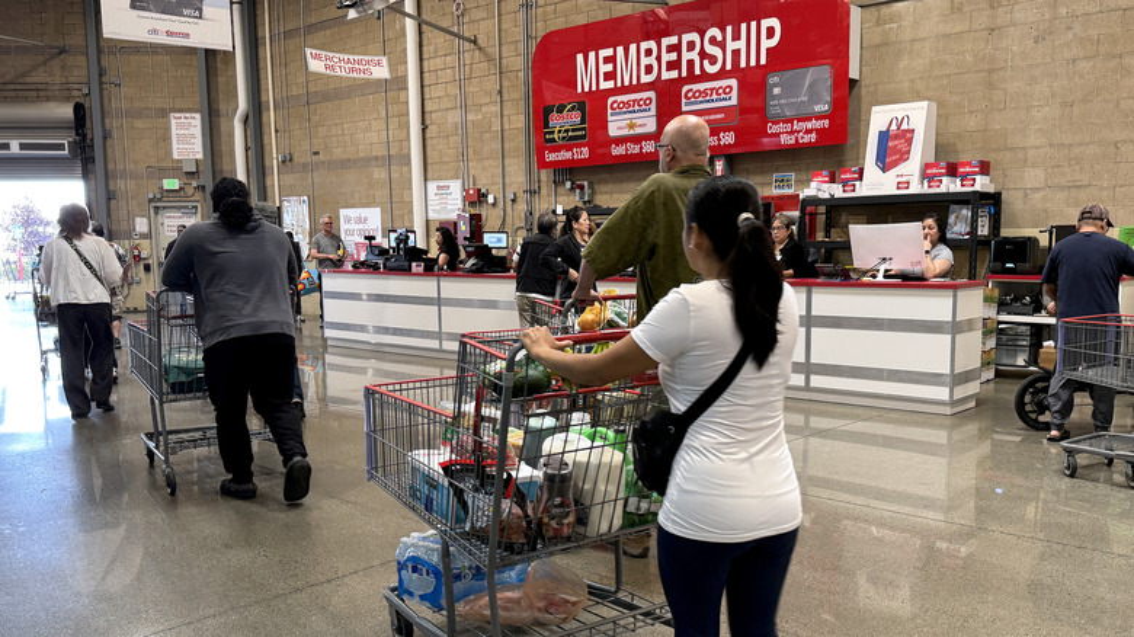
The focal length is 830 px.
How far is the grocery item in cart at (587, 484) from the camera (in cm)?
232.0
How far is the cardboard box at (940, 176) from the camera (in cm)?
773.4
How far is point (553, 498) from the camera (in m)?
2.270
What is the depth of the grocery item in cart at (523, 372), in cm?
224.0
